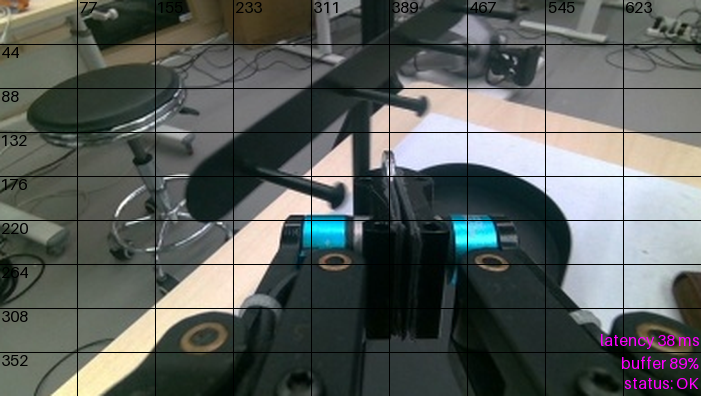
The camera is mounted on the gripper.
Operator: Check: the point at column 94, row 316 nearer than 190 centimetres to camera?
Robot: Yep.
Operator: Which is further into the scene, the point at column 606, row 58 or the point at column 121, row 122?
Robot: The point at column 606, row 58.
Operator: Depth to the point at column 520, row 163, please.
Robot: 42.5 centimetres.
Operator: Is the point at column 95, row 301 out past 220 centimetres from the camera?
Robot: Nope.
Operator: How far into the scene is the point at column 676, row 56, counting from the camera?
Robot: 213.5 centimetres.
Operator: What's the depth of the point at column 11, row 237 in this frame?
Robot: 125.4 centimetres.
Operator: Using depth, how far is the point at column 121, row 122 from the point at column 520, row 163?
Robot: 75.5 centimetres.
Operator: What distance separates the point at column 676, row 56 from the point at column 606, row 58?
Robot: 37.8 centimetres.
